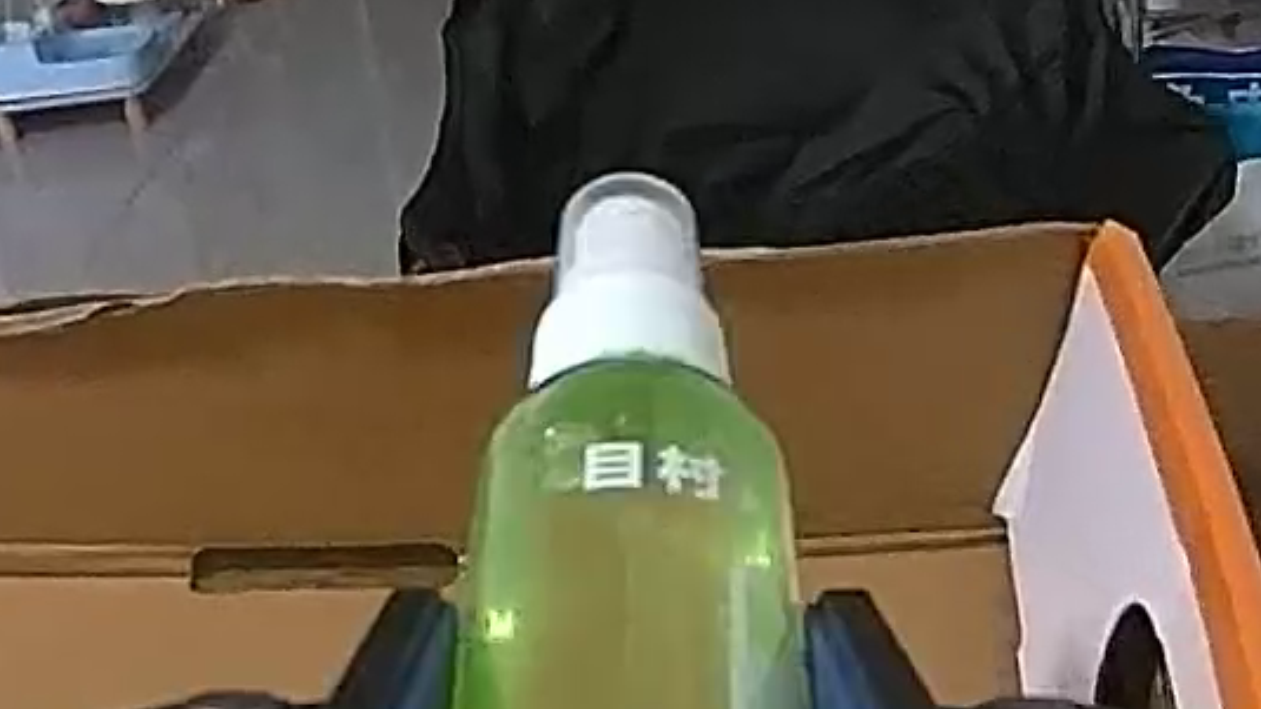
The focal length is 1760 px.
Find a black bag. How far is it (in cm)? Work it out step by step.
Location: (840, 22)
Endpoints: (447, 29), (1114, 19)
Apparent size = √((1114 − 447)² + (29 − 19)²) = 667 px
Actual size ≈ 50.7 cm
Distance from the camera = focal length × actual size ÷ apparent size = 1760 × 50.7 ÷ 667 = 133.8 cm
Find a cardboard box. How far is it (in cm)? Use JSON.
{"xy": [55, 521], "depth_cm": 37.3}
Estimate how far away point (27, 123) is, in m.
2.787
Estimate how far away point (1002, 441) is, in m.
0.340
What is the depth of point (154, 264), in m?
2.283
